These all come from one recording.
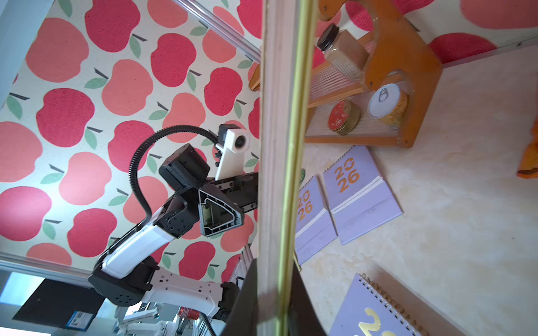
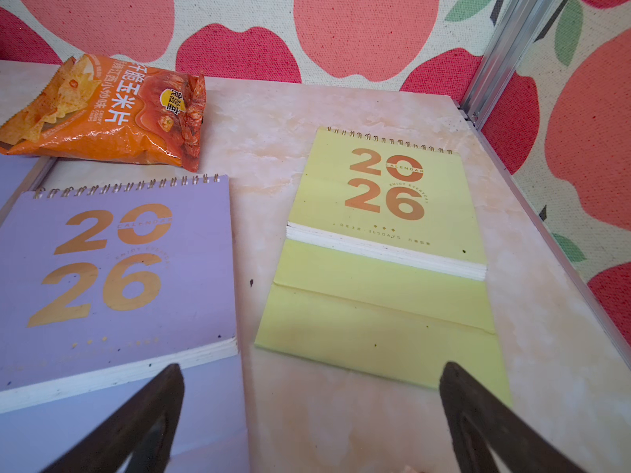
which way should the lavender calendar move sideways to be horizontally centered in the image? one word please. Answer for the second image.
Right

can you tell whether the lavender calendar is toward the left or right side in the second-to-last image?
Right

